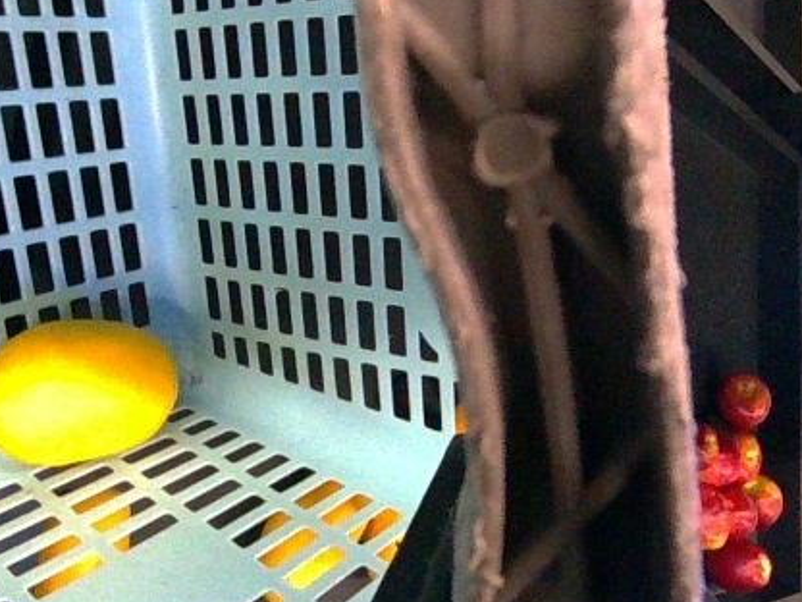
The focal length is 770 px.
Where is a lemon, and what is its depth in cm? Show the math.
Position in the image: (74, 388)
Opposite edges: (54, 321), (85, 462)
Apparent size = √((85 − 54)² + (462 − 321)²) = 144 px
True size ≈ 5.5 cm
Depth = focal length × true size ÷ apparent size = 770 × 5.5 ÷ 144 = 29.4 cm
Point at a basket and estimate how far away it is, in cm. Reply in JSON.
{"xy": [305, 149], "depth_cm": 28.4}
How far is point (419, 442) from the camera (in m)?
0.289
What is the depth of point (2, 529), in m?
0.274
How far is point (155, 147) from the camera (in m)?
0.333
